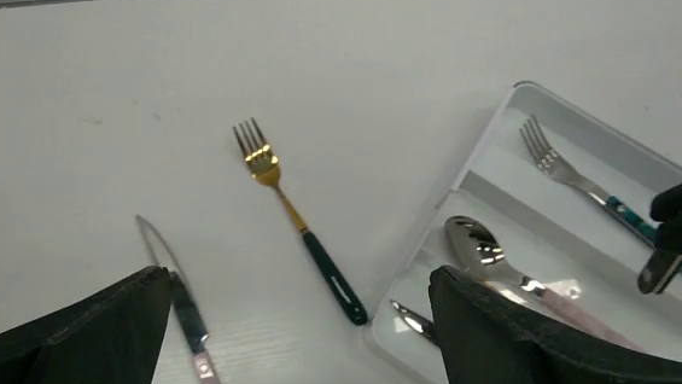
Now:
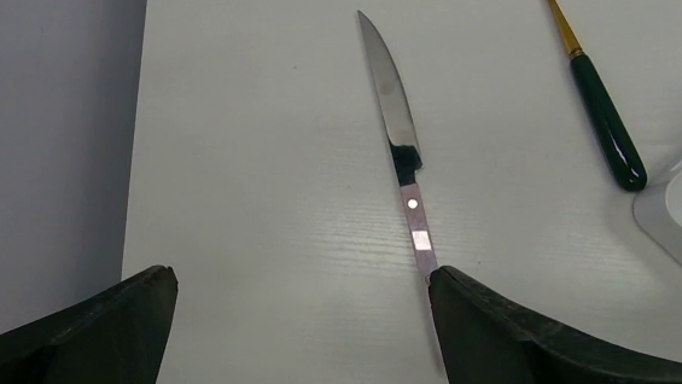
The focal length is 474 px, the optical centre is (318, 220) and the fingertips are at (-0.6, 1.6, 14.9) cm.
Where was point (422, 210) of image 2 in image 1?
[213, 372]
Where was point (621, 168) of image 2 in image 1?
[348, 308]
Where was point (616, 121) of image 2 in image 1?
[338, 274]
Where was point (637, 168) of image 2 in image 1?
[359, 307]
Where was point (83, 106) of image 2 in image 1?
out of view
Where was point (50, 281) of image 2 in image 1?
out of view
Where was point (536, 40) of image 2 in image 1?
[276, 223]
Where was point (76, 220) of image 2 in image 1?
out of view
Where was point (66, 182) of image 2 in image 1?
out of view
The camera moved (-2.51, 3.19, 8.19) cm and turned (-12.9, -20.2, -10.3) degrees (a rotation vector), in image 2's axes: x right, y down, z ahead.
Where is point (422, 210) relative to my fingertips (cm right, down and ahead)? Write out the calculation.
Match in image 1: (213, 372)
Lens distortion: small
Without the rotation = (213, 372) rotated by (12.9, 20.2, 10.3) degrees = (368, 253)
Shift in x = 368 − 422 = -54 px
Pixels from centre = 368 − 318 = 50 px
Depth = (focal length × move right − pixels from centre × move ahead) ÷ shift = (474 × (-2.51) − 50 × 8.19) ÷ (-54) = (-1189.74 − 409.5) ÷ (-54) = -1599.24 ÷ (-54) = 29.6 cm
Right of the camera = (x − centre x) × depth ÷ focal length = (422 − 318) × 29.6 ÷ 474 = 6.5 cm
Down from the camera = (y − centre y) × depth ÷ focal length = (210 − 220) × 29.6 ÷ 474 = -0.6 cm
From the fingertips = (right, down, depth) − fingertips = (6.5, -0.6, 29.6) − (-0.6, 1.6, 14.9) = (7.1, -2.2, 14.7) cm
If I closed now, would that point be between the fingertips? no
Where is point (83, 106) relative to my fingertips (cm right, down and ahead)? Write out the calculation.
Match in image 1: out of view, so can't triangulate
Depth ≈ 33.8 cm
Right of the camera ≈ -16.9 cm
Down from the camera ≈ -8.2 cm
From the fingertips = (right, down, depth) − fingertips = (-16.9, -8.2, 33.8) − (-0.6, 1.6, 14.9) = (-16.3, -9.8, 18.9) cm
If I closed now, would that point be between the fingertips? no
